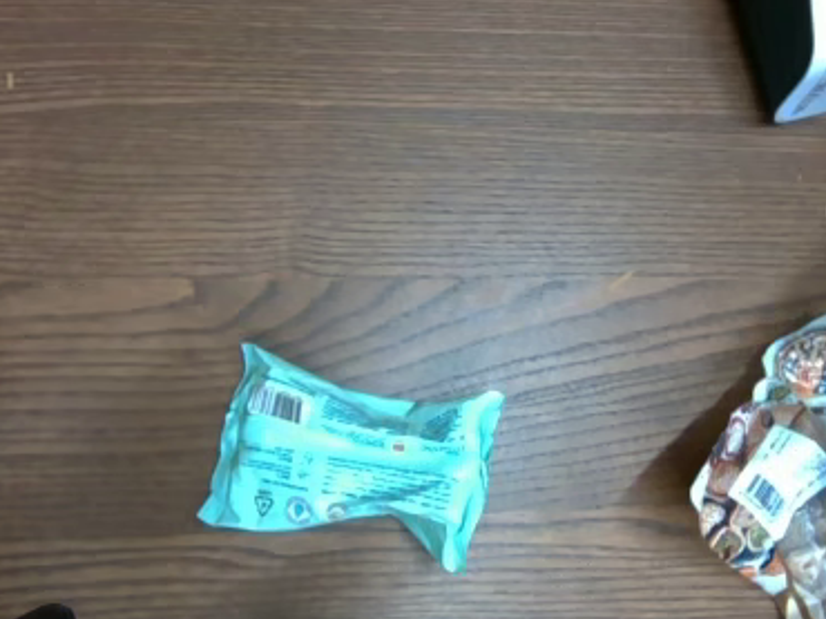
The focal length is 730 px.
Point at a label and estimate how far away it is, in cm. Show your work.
Location: (793, 470)
Edges: (755, 452), (804, 501)
Apparent span = √((804 - 755)² + (501 - 452)²) = 69 px
Actual span ≈ 3.4 cm
Depth = focal length · actual span / apparent span = 730 · 3.4 / 69 = 36.0 cm
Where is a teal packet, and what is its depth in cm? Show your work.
Location: (335, 454)
Edges: (223, 433), (486, 484)
Apparent span = √((486 - 223)² + (484 - 433)²) = 268 px
Actual span ≈ 12.3 cm
Depth = focal length · actual span / apparent span = 730 · 12.3 / 268 = 33.5 cm
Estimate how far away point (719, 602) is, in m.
0.381
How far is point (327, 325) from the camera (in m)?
0.360
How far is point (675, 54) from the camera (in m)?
0.401
